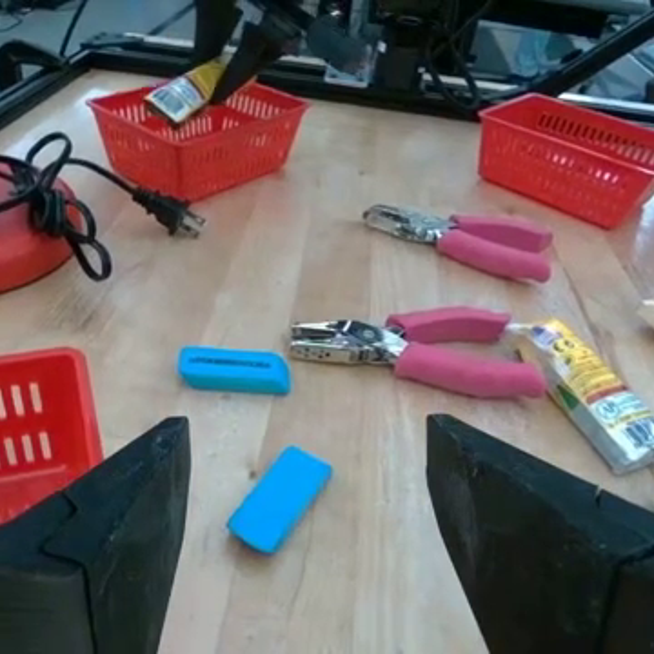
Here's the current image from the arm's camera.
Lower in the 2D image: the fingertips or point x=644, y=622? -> In the 2D image, point x=644, y=622 appears lower than the fingertips.
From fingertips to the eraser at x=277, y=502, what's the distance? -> I'd put it at 151 mm.
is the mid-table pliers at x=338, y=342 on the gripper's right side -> yes
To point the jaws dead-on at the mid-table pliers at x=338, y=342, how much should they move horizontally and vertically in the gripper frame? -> It's 40 mm right and 62 mm down in the gripper's frame.
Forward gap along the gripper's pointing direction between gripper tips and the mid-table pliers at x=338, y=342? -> 215 mm forward.
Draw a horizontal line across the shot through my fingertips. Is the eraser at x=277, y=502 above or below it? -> The eraser at x=277, y=502 appears below the fingertips in the shot.
